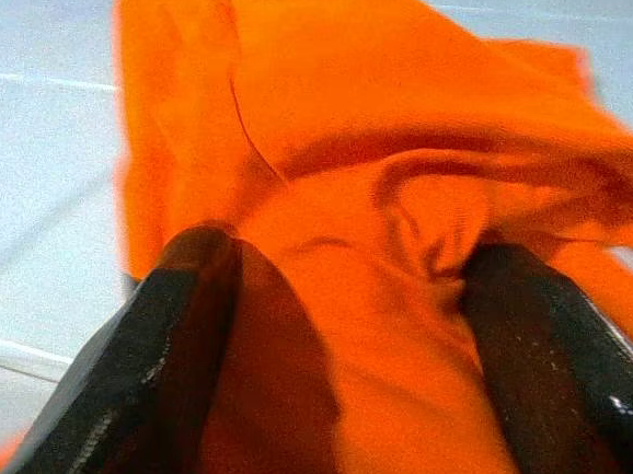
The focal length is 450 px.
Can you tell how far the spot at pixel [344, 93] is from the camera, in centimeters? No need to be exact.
10 centimeters

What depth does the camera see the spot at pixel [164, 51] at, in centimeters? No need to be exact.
13 centimeters

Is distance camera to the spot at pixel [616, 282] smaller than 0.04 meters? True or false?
False

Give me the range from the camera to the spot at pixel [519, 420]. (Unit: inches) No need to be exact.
3 inches

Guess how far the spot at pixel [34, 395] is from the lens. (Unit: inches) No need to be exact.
4 inches

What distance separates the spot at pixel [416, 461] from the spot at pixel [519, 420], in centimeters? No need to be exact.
2 centimeters

